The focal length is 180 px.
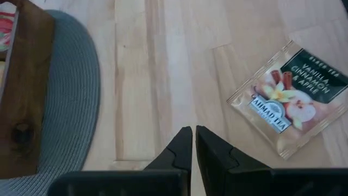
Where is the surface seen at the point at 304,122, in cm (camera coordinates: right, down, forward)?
(9.7, 1.7, 13.1)

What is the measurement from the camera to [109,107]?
206 millimetres

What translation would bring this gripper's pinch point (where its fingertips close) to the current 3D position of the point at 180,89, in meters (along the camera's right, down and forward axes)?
(-0.005, -0.030, 0.070)

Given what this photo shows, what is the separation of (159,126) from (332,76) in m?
0.15

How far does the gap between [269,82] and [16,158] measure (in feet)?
0.94

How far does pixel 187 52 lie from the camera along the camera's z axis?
0.19 metres

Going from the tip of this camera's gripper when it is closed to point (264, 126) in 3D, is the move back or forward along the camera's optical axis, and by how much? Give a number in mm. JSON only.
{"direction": "forward", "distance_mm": 31}

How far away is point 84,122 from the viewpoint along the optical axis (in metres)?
0.21

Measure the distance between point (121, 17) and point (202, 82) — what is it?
150 mm

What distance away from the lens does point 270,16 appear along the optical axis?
16.4 cm

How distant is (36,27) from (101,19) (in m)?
0.10

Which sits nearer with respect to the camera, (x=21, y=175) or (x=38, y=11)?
(x=21, y=175)

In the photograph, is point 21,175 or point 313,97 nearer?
point 313,97

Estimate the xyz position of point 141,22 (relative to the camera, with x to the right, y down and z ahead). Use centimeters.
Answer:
(-4.3, -9.7, 22.0)

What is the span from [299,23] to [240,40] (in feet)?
0.16

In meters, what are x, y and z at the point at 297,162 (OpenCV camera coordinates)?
(0.092, 0.047, 0.131)

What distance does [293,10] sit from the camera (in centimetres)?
15.8

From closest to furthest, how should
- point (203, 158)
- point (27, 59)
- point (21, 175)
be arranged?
point (203, 158)
point (21, 175)
point (27, 59)

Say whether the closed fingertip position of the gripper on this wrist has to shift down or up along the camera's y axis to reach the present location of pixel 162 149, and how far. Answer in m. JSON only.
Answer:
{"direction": "down", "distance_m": 0.029}

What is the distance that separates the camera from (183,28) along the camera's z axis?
0.643 feet

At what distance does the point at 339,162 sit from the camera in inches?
4.83

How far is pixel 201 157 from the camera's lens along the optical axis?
3.60 inches

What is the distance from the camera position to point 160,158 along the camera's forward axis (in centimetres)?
6.6

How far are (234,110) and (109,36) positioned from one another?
0.19 meters

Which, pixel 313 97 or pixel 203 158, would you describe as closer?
pixel 203 158

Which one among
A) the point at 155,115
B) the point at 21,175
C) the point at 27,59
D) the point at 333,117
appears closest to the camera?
the point at 333,117

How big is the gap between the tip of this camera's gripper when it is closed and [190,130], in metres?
0.01
